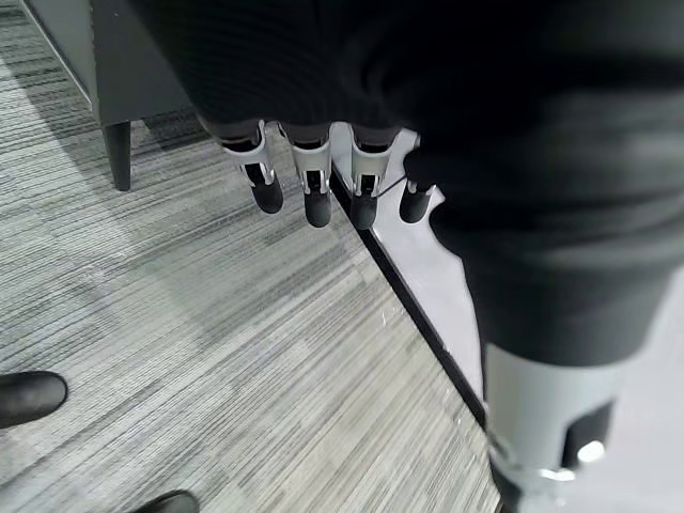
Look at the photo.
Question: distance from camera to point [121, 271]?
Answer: ~53.8 centimeters.

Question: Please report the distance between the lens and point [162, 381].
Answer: ~53.7 centimeters.

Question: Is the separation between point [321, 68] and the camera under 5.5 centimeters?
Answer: Nope.

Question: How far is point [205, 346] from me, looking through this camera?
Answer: ~58.0 centimeters.

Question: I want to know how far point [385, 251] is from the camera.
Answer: ~86.1 centimeters.

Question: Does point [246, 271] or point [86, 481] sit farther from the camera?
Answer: Point [246, 271].

